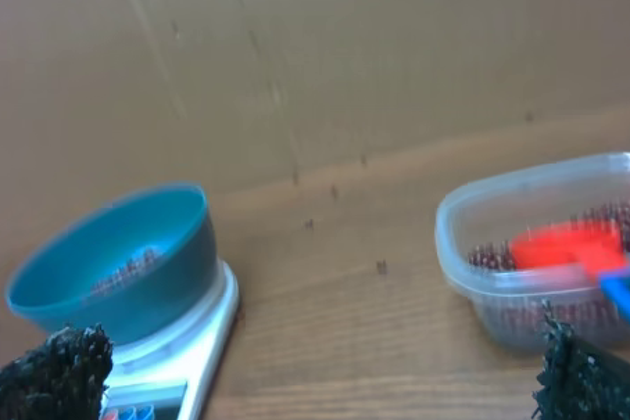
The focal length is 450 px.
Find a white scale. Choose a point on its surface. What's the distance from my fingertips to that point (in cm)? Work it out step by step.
Where the fingertips would meet: at (329, 354), depth: about 9.5 cm
White scale: at (160, 379), depth: about 32.7 cm
Forward = object depth - fingertip depth = 32.7 - 9.5 = 23.2 cm
Right of the fingertips: about -12.5 cm
Down from the fingertips: about 10.4 cm
Straight-line distance = sqrt(forward^2 + right^2 + down^2) = sqrt(23.2^2 + (-12.5)^2 + 10.4^2) = 28.3 cm
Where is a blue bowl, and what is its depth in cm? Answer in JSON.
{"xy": [157, 219], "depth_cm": 44.8}
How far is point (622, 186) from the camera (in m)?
0.31
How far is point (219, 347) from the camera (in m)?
0.36
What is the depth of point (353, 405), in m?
0.29
